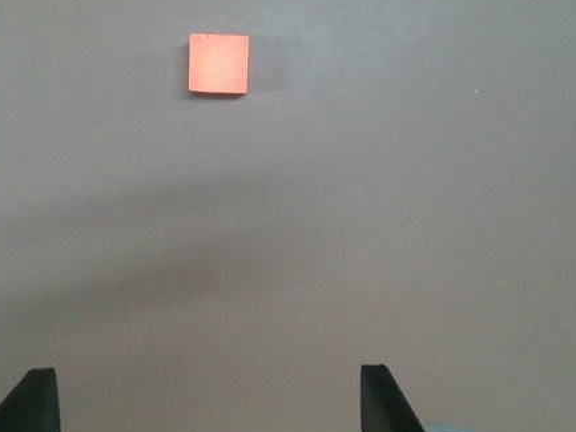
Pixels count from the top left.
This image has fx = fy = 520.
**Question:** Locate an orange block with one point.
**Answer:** (218,64)

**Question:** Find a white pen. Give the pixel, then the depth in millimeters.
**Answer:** no white pen in this image

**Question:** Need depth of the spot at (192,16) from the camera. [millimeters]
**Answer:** 569 millimetres

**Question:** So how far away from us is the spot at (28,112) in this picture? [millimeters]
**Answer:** 571 millimetres

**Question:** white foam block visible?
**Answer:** no

